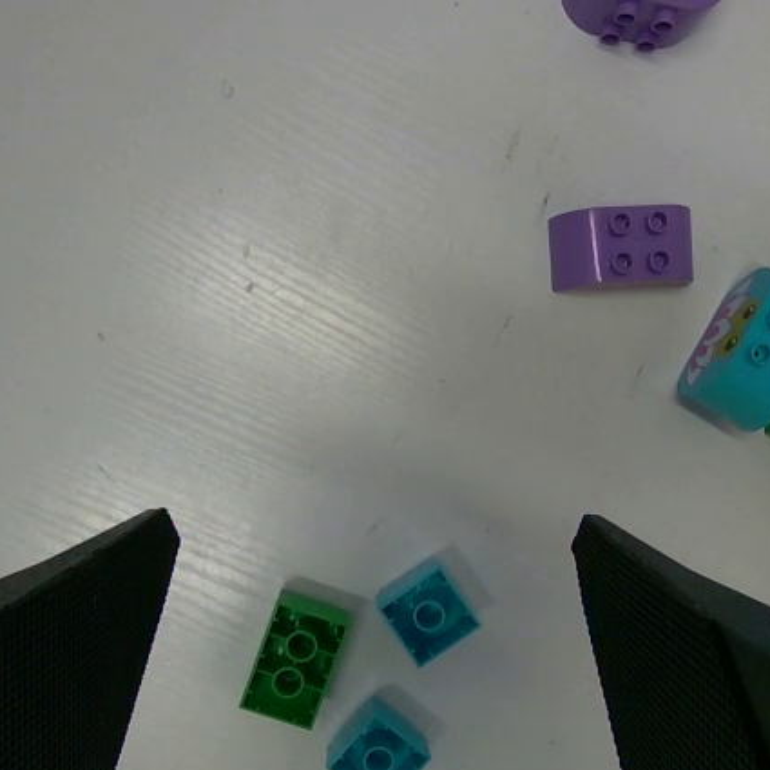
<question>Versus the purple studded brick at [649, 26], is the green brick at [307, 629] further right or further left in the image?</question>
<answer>Left.</answer>
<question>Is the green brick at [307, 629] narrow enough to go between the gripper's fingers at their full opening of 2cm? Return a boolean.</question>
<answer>False</answer>
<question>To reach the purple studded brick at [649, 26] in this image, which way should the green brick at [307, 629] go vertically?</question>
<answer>Up.</answer>
